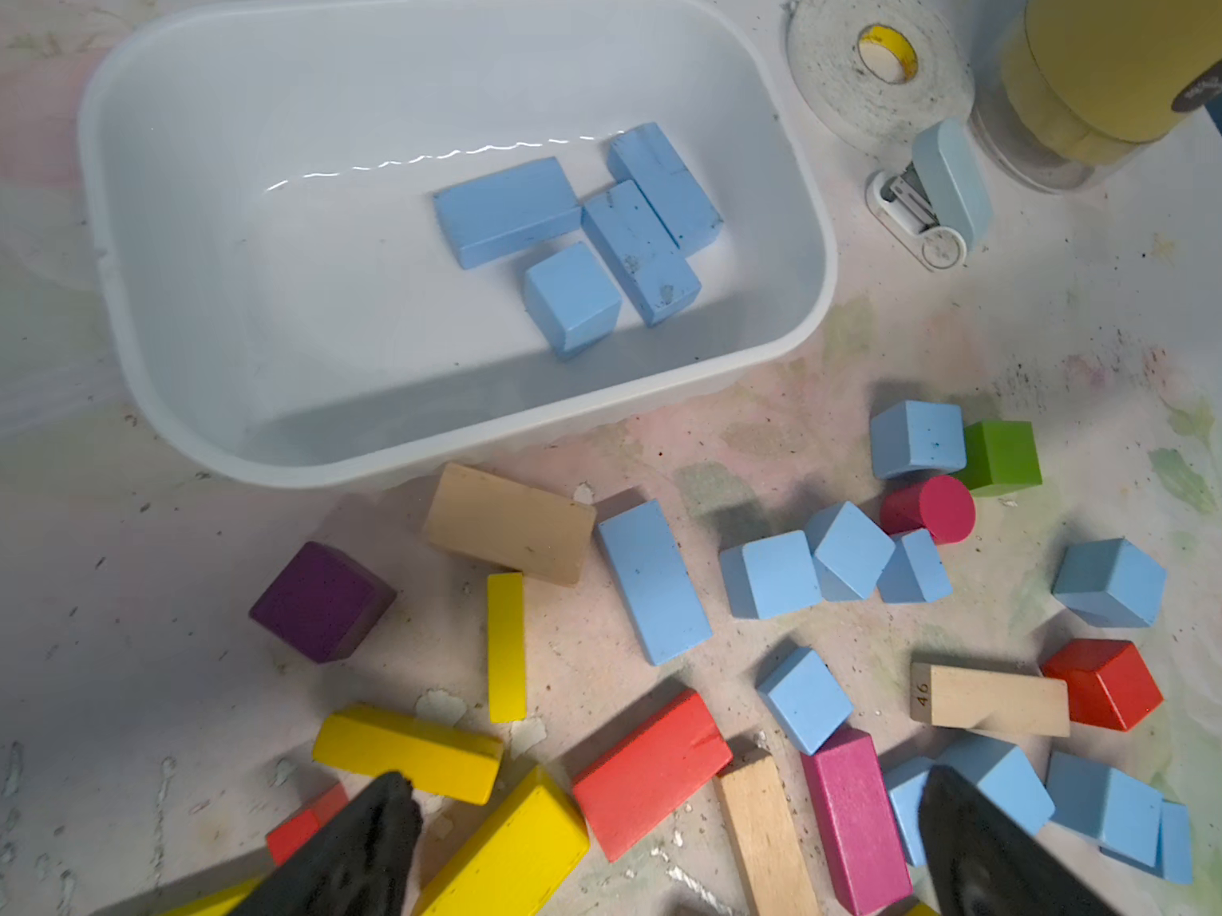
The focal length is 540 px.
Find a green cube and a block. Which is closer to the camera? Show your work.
Green cube: at (998, 442), depth ≈ 26.2 cm
Block: at (662, 605), depth ≈ 22.4 cm
Depths: 22.4 < 26.2
Closer: block
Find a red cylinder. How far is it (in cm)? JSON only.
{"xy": [934, 505], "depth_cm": 24.6}
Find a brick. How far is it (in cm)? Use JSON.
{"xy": [322, 605], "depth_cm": 18.5}
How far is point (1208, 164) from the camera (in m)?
0.393
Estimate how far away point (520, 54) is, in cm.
23.1
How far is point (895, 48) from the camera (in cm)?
34.1
